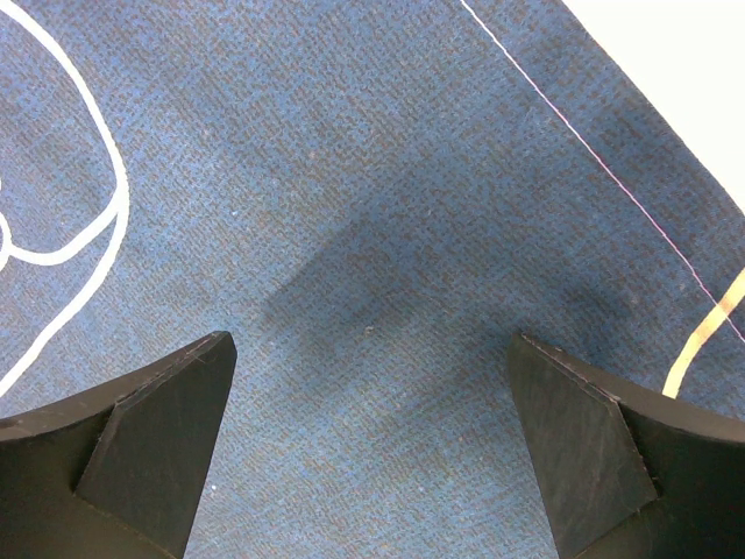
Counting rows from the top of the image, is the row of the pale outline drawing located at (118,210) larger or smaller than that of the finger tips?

Smaller

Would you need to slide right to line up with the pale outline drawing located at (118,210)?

No

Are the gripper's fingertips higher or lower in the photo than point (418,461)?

Higher

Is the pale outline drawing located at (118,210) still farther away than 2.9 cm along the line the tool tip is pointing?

Yes

